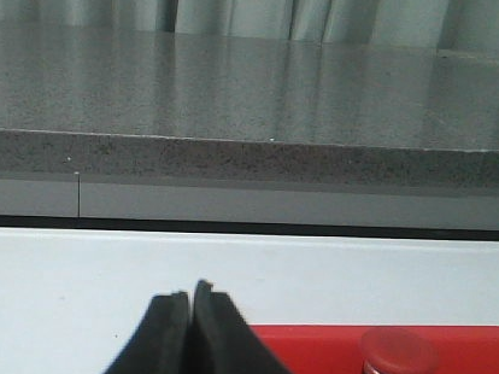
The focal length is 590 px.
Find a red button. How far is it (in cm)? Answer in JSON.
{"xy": [398, 354], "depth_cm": 30.0}
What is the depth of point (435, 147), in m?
0.553
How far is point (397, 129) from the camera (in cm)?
59.8
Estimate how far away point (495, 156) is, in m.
0.556
